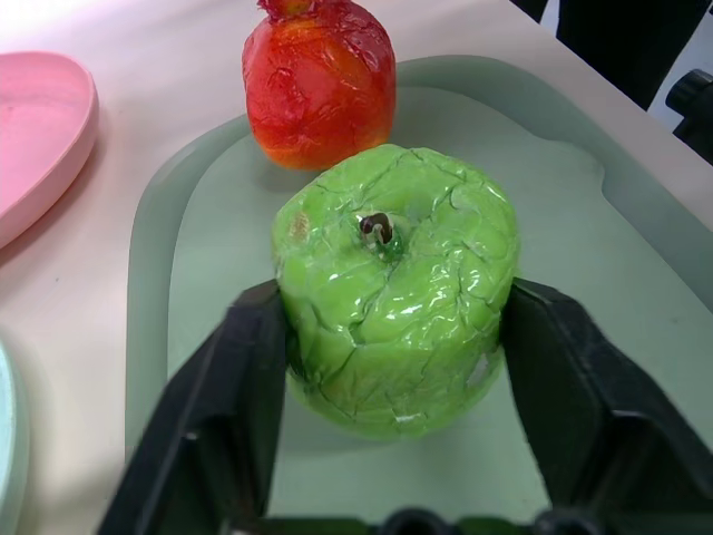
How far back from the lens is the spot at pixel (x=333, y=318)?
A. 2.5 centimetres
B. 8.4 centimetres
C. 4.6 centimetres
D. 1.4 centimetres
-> B
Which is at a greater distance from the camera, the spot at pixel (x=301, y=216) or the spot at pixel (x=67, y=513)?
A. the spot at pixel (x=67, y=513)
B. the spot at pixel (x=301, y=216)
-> A
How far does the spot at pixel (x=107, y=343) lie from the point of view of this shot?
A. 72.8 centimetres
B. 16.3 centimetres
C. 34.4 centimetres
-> B
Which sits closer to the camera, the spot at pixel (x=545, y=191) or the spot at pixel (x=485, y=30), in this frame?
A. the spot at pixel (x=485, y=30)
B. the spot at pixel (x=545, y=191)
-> B
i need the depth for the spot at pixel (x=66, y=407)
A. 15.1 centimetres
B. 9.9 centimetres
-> A
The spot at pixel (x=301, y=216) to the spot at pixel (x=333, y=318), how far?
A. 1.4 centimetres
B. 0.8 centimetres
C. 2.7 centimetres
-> C
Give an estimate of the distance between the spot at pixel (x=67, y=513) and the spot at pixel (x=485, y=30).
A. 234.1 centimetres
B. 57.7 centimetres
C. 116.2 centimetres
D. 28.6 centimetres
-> D
